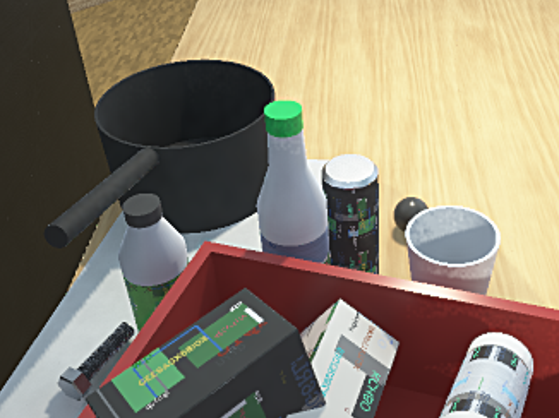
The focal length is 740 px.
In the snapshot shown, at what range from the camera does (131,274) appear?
0.637 metres

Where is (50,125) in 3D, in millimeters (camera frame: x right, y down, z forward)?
(-452, -167, 1522)

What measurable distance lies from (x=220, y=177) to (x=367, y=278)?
267 mm

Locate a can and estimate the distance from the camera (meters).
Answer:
[352,211], 0.681 meters

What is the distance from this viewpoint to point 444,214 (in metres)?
0.664

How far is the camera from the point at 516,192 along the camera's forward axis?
33.36 inches

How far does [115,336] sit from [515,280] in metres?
0.389

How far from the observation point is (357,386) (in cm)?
53.6

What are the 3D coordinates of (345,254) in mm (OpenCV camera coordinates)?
(64, 43, 715)

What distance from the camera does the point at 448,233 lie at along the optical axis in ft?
2.213

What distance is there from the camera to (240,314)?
1.651 ft

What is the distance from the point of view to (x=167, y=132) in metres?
0.969

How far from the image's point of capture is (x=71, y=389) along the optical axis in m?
0.666
